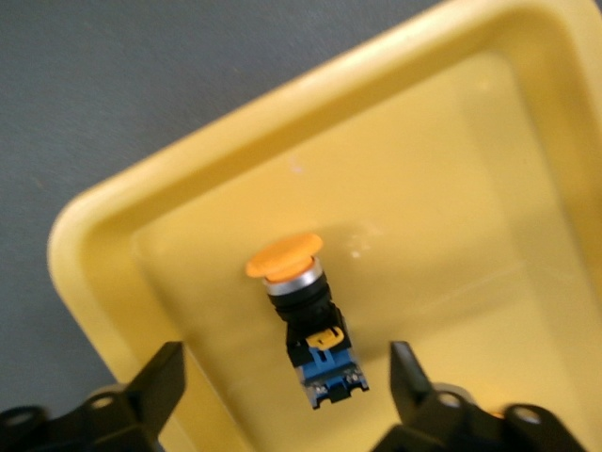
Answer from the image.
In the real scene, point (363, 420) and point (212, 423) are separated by 3.4 in, point to point.
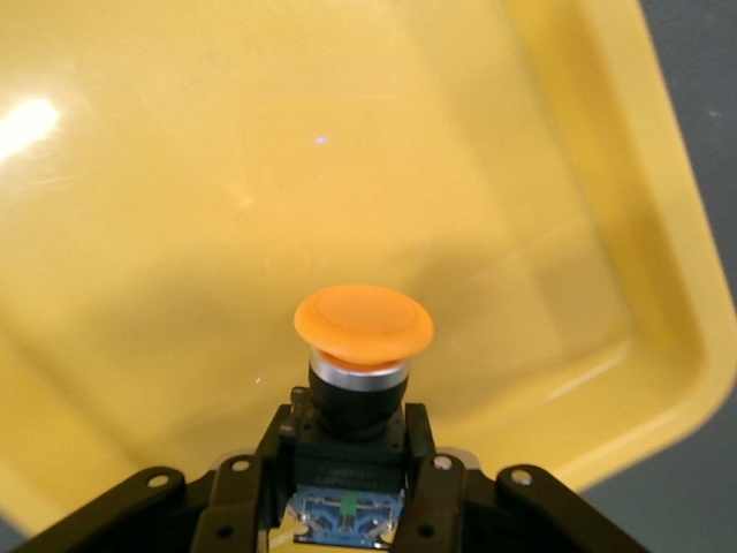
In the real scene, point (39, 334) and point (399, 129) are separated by 6.1 in, point to point.
